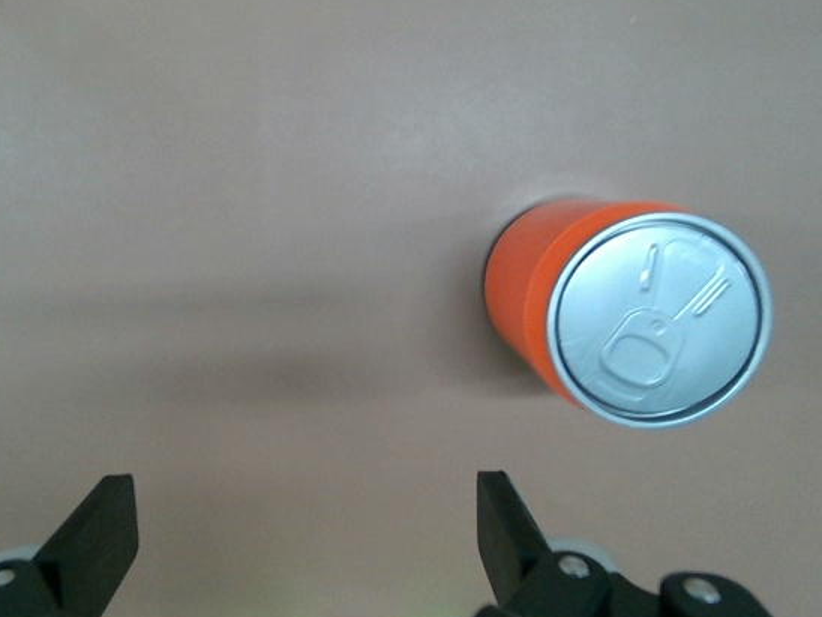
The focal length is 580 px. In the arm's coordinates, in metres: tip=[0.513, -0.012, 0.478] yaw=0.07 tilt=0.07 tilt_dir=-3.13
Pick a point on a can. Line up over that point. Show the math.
Can: at (633, 303)
Spot straight below the gripper: (364, 273)
Gap right in the image ~ 0.211 m
Gap up in the image ~ 0.000 m
Image right, in the arm's axes = (cos(yaw), sin(yaw)) = (cos(0.07), sin(0.07)) = (0.998, 0.070)
Image up, in the arm's axes = (-sin(yaw), cos(yaw)) = (-0.070, 0.998)
Move = gap right * image right + gap up * image up = 0.211 * (0.998, 0.070) + 0.000 * (-0.070, 0.998) = (0.211, 0.015) m
New position = tip + move = (0.513, -0.012) + (0.211, 0.015) = (0.724, 0.003) m
Length of the move = sqrt(0.211**2 + 0.015**2) = 0.212 m
Already lined up (within 0.02 m)? 0.212 >= 0.02, so no
